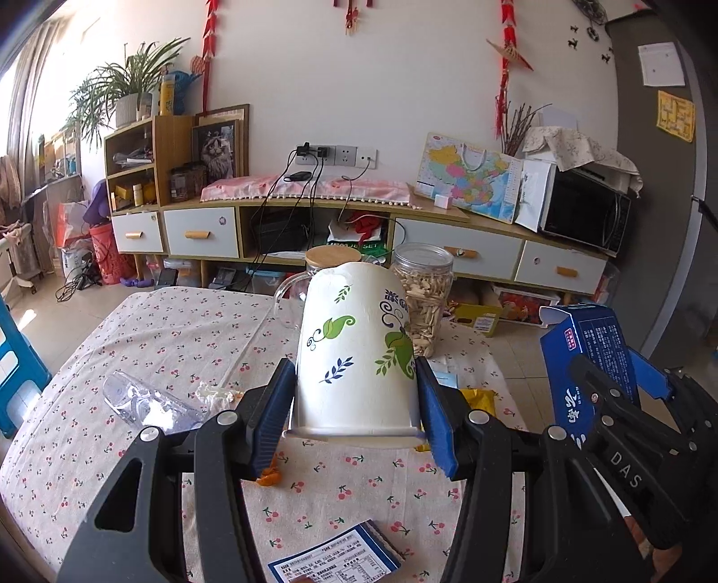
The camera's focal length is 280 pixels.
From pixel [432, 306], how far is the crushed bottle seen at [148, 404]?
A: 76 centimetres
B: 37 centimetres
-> B
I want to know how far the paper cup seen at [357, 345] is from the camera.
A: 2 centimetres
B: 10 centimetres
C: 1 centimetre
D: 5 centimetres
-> B
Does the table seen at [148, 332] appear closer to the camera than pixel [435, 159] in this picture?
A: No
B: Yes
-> B
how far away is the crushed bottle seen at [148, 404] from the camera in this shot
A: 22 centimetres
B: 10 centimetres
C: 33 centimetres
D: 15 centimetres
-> A
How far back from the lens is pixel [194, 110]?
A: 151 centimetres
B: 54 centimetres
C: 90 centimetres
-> C
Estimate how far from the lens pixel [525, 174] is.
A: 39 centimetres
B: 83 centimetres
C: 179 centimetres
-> B
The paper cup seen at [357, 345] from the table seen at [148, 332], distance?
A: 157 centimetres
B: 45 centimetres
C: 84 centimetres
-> B
